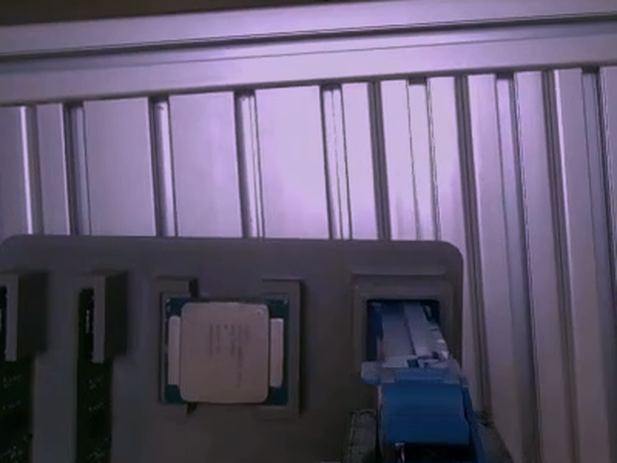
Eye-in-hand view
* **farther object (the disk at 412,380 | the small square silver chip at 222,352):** the small square silver chip
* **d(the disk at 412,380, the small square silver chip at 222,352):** 15 centimeters
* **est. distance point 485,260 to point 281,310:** 9 centimeters
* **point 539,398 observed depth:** 27 centimeters
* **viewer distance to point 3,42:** 29 centimeters
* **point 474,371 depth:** 27 centimeters
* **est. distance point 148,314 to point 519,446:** 17 centimeters
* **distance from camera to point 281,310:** 26 centimeters
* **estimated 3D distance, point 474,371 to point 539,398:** 3 centimeters
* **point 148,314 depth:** 27 centimeters
